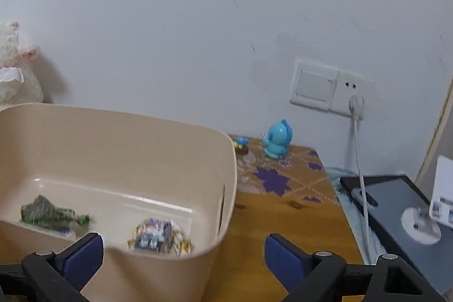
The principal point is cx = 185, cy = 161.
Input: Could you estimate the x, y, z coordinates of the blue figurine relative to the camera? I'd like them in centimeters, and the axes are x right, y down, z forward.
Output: (16.5, -6.1, 51.4)
